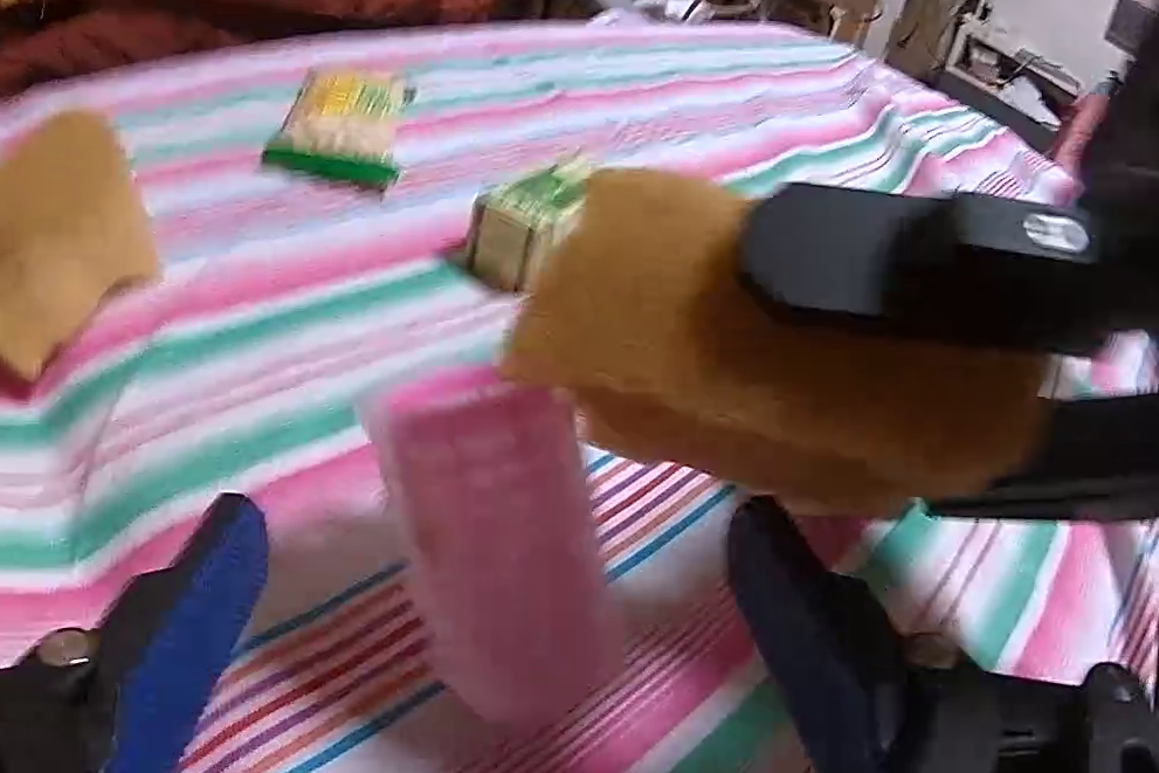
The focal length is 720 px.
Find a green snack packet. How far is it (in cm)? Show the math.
Location: (340, 124)
Edges: (286, 118), (396, 134)
Size in pixels = √((396 − 286)² + (134 − 118)²) = 111 px
Real size ≈ 5.1 cm
Distance from the camera = focal length × real size / size in pixels = 720 × 5.1 / 111 = 33.1 cm
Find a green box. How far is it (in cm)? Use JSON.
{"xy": [529, 230], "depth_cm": 25.5}
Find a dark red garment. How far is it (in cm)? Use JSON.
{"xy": [101, 14], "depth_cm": 45.4}
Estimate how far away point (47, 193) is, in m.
0.188
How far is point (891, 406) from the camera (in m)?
0.076
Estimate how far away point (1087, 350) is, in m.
0.069
